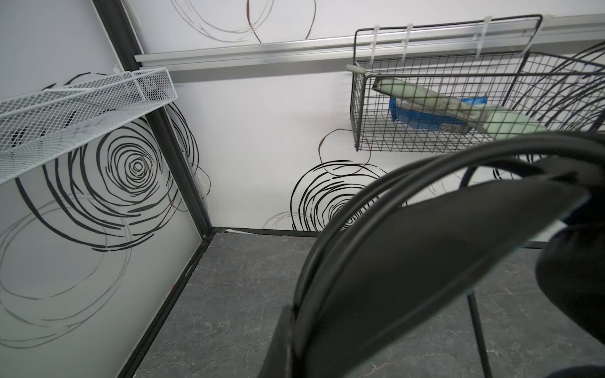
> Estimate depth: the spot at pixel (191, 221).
The camera is 62 centimeters from the spot at pixel (191, 221).
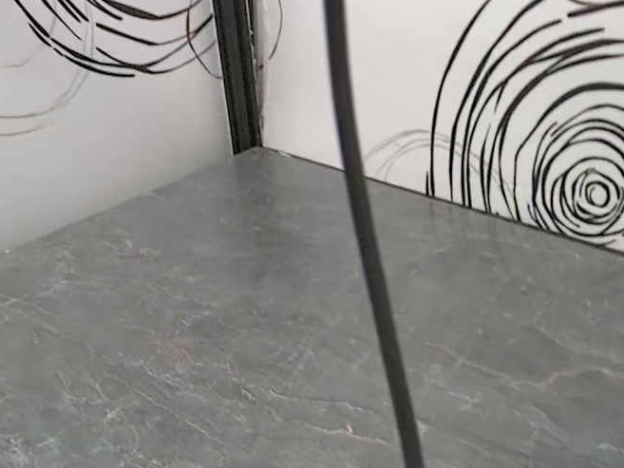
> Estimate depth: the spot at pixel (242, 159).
The camera is 76 centimeters from the spot at pixel (242, 159).
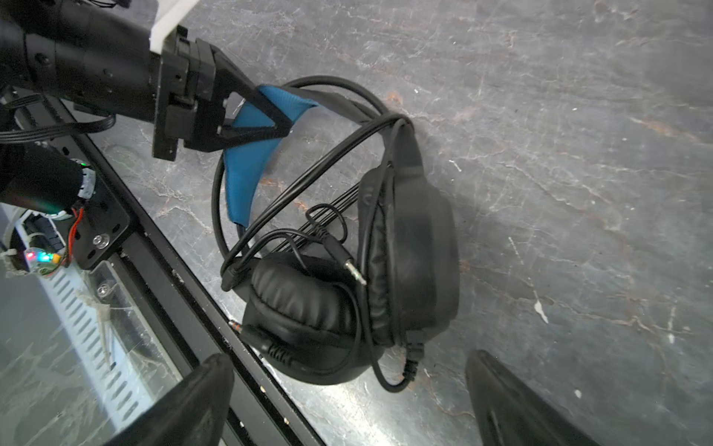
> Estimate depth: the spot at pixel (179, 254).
The camera is 27 centimeters from the spot at pixel (179, 254).
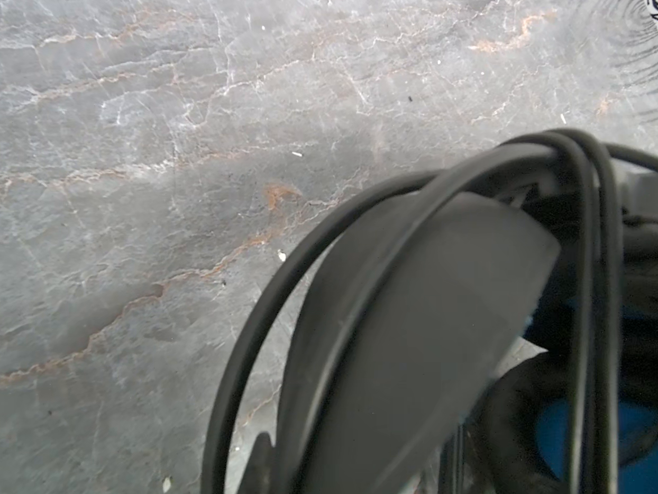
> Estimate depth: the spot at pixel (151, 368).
The camera is 12 centimeters from the spot at pixel (151, 368).
